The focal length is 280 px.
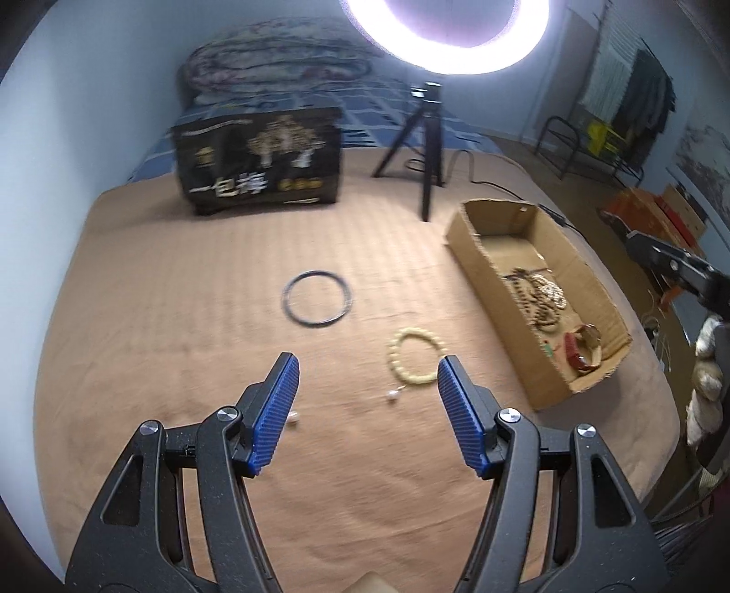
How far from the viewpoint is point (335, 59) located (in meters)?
0.79

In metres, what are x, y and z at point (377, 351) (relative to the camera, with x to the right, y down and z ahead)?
(0.011, 0.061, 0.268)

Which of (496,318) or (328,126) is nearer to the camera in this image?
(496,318)

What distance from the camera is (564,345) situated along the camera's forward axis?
28.2 centimetres

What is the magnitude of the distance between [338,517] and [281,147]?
0.41 meters

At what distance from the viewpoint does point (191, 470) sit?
0.558ft

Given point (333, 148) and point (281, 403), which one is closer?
point (281, 403)

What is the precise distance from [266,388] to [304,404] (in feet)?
0.51

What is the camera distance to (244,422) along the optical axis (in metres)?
0.07

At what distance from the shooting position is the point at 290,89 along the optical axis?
0.84m

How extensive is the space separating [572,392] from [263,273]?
34.3cm

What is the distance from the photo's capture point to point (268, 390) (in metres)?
0.09

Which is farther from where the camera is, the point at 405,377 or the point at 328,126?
the point at 328,126

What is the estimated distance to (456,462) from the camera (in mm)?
206

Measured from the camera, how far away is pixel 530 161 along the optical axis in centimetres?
155.1

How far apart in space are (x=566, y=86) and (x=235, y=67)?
2333 millimetres

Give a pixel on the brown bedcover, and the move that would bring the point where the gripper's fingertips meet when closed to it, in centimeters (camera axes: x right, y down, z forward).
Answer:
(183,319), offset (-19.9, 0.0, 12.7)

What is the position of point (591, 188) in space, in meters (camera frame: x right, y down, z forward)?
(1.766, -0.779, 1.563)
